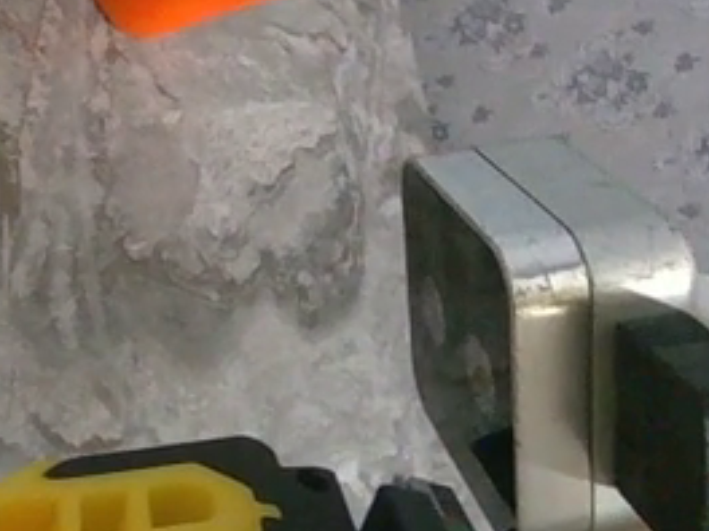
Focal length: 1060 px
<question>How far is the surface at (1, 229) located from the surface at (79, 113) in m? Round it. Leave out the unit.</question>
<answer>0.06</answer>
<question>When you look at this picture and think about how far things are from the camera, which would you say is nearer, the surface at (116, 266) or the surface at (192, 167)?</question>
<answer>surface at (116, 266)</answer>
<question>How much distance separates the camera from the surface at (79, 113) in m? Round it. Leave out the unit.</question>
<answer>0.33</answer>
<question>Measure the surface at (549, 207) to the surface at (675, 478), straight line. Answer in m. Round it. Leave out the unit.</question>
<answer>0.03</answer>
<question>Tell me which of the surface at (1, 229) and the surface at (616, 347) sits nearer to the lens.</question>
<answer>surface at (616, 347)</answer>
